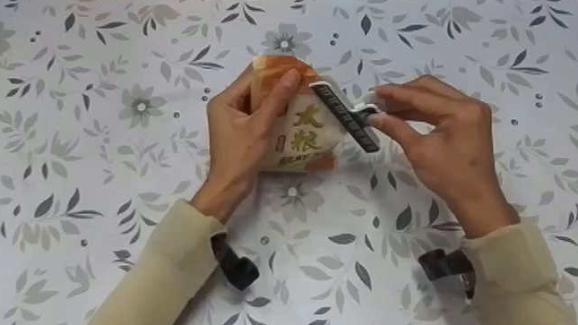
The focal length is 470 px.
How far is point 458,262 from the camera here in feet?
1.541

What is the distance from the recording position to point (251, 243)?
1.745 feet

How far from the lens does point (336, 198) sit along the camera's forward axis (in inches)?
22.70

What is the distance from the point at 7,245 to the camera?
0.482 metres

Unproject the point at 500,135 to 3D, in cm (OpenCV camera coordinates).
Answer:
(25.1, -3.0, 65.8)

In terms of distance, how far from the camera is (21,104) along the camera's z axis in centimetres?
57.3

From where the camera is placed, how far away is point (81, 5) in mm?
665

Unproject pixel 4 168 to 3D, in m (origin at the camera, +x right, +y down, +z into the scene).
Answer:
(-0.347, 0.005, 0.526)

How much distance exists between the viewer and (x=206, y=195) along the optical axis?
445 millimetres

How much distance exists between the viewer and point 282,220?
0.552m

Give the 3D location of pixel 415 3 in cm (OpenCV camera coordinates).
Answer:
(17.0, -22.2, 74.6)

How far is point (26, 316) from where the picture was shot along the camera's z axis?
1.472 feet
